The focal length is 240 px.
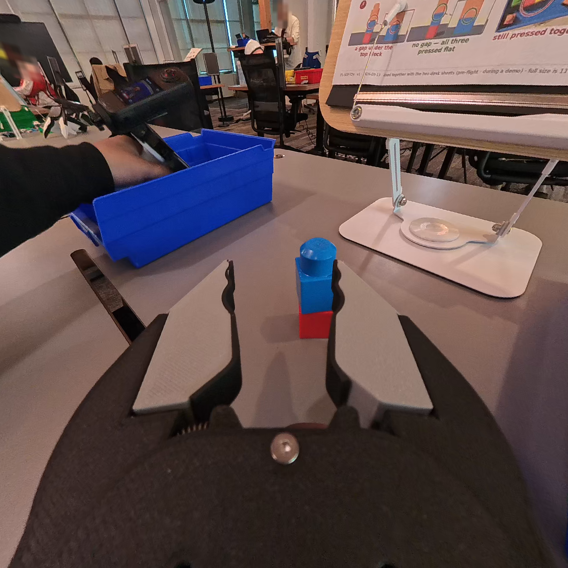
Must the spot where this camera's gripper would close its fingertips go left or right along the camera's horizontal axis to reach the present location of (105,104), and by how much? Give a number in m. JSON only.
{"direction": "left", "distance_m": 0.209}

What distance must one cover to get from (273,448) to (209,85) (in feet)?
16.10

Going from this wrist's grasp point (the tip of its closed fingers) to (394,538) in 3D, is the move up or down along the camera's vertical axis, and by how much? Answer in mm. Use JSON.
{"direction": "down", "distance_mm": 56}

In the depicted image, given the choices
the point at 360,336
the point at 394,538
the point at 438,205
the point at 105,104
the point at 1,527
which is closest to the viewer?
the point at 394,538

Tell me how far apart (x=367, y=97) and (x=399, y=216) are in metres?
0.18

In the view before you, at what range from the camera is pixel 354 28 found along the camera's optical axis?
0.25 meters

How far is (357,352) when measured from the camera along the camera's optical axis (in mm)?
76

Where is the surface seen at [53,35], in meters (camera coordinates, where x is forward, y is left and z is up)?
(4.795, 4.646, 4.997)

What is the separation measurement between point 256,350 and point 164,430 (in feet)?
0.55

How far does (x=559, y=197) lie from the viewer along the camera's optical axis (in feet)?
6.51

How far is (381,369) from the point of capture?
7.1 cm

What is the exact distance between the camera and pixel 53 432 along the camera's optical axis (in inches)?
7.08

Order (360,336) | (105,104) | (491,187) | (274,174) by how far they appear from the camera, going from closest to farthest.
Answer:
(360,336)
(105,104)
(274,174)
(491,187)

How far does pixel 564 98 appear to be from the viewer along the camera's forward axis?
0.17 meters

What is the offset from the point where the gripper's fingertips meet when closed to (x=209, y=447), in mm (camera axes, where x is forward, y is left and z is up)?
(-103, 15, -49)

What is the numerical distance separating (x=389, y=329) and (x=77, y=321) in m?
0.32

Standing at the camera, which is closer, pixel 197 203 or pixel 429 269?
pixel 429 269

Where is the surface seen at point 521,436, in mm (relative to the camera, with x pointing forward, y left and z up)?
(161, -160, -103)

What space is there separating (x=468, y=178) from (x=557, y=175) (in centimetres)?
111.1

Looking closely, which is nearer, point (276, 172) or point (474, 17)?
point (474, 17)

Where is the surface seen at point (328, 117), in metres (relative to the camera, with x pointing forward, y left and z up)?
(0.293, -0.054, 0.204)

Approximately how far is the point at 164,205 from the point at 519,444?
0.40 m

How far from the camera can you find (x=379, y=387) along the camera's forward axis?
6.6 centimetres

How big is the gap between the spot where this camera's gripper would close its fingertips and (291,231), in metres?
0.23

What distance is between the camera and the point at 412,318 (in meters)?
0.24

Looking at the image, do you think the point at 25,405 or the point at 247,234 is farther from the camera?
the point at 247,234

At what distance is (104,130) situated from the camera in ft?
3.79
